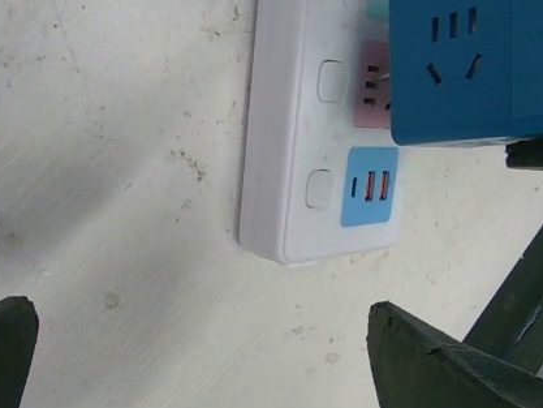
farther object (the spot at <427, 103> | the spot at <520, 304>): the spot at <520, 304>
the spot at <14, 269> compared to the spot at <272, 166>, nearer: the spot at <14, 269>
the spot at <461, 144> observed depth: 204 mm
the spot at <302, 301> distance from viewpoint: 285 mm
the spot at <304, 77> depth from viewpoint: 213 mm
